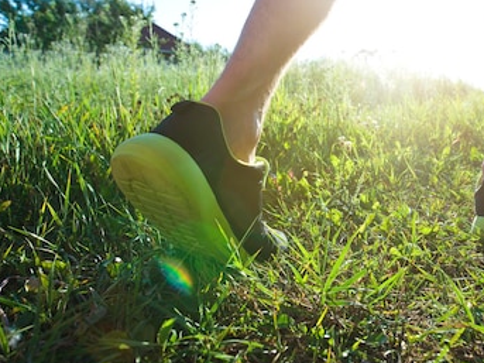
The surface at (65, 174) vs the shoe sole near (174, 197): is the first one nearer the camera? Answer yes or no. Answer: no
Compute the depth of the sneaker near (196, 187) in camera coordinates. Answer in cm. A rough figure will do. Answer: 61 cm
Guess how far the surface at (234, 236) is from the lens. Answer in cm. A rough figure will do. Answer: 66 cm
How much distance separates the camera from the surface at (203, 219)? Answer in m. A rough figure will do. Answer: 0.62 m
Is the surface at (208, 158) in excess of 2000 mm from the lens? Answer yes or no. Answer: no
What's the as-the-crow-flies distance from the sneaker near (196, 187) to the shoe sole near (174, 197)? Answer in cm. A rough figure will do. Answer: 3 cm
